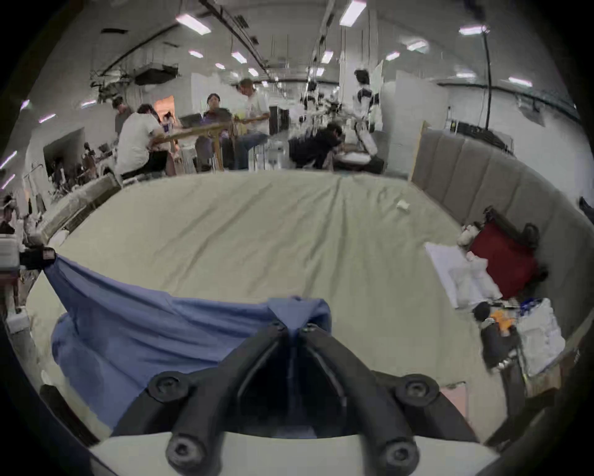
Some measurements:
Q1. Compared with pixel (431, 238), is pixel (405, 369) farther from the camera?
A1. Nope

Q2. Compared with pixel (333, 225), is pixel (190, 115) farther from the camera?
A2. Yep

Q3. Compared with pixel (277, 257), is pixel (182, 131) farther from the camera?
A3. Yep

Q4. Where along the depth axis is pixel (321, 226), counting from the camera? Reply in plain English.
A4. 47.7 cm or so.

